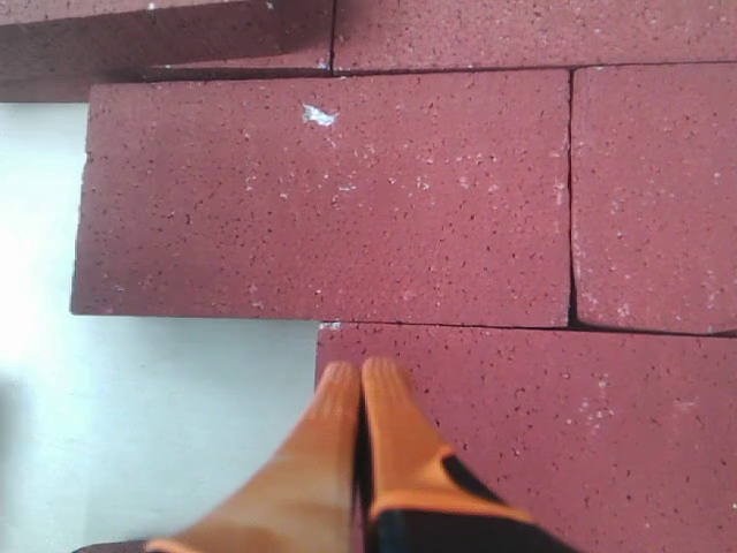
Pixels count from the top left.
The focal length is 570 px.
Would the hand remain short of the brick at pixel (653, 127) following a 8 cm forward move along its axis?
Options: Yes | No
Yes
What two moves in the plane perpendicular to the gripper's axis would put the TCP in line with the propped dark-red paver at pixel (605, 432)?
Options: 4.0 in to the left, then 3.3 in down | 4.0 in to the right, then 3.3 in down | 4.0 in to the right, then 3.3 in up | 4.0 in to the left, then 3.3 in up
4.0 in to the right, then 3.3 in down
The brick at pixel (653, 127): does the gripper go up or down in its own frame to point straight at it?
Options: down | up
up
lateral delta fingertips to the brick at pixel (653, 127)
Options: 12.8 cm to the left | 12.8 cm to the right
12.8 cm to the right
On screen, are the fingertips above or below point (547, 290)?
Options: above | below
below
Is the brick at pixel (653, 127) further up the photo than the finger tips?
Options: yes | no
yes
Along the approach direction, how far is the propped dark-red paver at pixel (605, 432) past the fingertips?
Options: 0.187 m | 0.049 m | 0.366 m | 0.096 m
0.096 m
